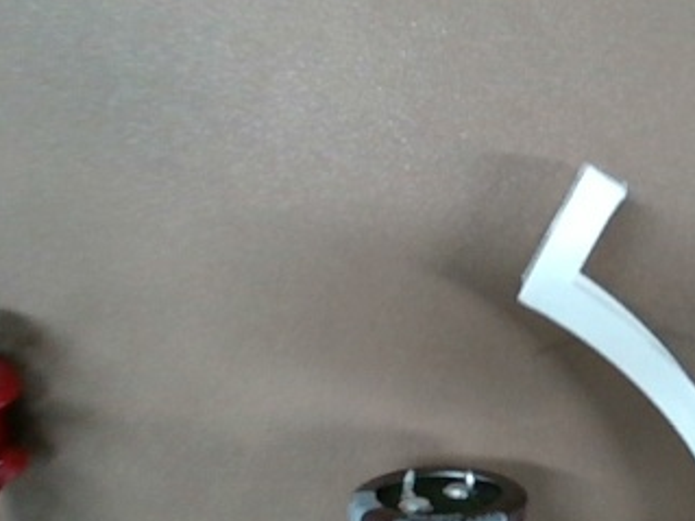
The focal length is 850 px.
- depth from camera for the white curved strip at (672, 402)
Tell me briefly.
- Around 14.0cm.
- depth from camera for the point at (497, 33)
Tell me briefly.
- Around 16.0cm.
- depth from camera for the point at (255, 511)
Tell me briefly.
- Around 17.6cm.
